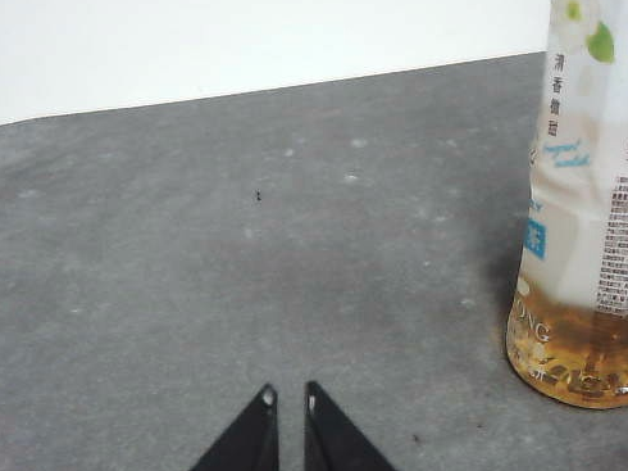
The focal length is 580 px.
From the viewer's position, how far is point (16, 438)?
0.929ft

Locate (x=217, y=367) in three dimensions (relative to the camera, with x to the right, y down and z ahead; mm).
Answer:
(-53, 72, 312)

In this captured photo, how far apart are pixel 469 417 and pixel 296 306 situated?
0.404 ft

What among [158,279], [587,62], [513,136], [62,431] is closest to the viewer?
[587,62]

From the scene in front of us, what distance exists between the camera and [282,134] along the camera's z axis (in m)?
0.593

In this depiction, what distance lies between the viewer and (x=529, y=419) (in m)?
0.266

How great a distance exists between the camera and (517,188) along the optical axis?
44.6cm

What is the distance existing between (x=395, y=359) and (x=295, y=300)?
0.079 metres

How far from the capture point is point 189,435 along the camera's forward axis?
0.902 feet

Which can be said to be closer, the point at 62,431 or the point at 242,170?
the point at 62,431

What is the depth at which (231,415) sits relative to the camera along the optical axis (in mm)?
283

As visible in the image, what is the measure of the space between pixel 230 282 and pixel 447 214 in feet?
0.538

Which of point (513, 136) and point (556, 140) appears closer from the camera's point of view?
point (556, 140)

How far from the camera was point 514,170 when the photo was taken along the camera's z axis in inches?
18.55

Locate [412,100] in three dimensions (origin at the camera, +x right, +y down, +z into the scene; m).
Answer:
(0.104, -0.143, 0.634)

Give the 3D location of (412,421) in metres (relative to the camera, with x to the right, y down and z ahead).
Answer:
(0.046, 0.087, 0.270)

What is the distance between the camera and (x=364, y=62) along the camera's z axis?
0.704 m

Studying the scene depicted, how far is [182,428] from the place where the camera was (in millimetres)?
279

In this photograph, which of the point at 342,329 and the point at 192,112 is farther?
the point at 192,112

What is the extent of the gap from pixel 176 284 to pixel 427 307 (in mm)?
164

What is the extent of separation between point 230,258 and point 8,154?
366mm

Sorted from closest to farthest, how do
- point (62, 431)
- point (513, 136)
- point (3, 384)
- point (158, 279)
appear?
point (62, 431), point (3, 384), point (158, 279), point (513, 136)

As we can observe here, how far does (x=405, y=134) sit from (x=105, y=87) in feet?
1.200
